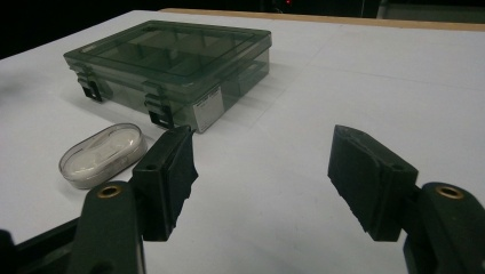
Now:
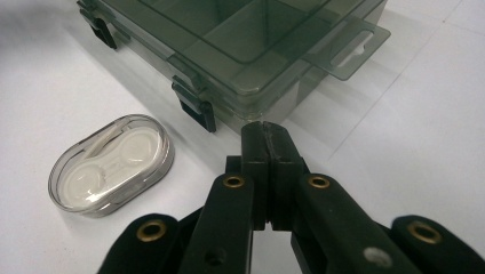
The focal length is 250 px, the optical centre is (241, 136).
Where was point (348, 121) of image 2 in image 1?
[256, 114]
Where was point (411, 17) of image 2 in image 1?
[289, 64]
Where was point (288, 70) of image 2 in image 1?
[210, 79]
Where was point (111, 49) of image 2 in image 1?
[97, 103]
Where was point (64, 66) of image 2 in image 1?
[61, 117]
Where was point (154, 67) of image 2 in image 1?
[130, 107]
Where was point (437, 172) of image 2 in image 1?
[308, 127]
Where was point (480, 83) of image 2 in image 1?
[327, 87]
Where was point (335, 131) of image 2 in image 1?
[249, 119]
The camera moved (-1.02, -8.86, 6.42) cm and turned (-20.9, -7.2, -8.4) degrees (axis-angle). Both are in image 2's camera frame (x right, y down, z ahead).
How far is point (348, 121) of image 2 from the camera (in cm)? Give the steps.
Match in image 1: (256, 114)
Lens distortion: small
Without the rotation = (256, 114) rotated by (20.9, 7.2, 8.4) degrees = (302, 19)
Disparity in y = 19 - 121 = -102 px
Pixels from centre = 19 - 136 = -117 px
Depth = (focal length × move down - pixels from centre × move ahead) / disparity = (250 × (-8.86) - (-117) × 6.42) / (-102) = (-2215 - (-751.14)) / (-102) = -1463.86 / (-102) = 14.4 cm
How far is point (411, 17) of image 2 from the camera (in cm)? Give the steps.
Match in image 1: (289, 64)
Lens distortion: small
Without the rotation = (289, 64) rotated by (20.9, 7.2, 8.4) degrees = (357, -44)
Disparity in y = -44 - 17 = -61 px
Pixels from centre = -44 - 136 = -180 px
Depth = (focal length × move down - pixels from centre × move ahead) / disparity = (250 × (-8.86) - (-180) × 6.42) / (-61) = (-2215 - (-1155.6)) / (-61) = -1059.4 / (-61) = 17.4 cm
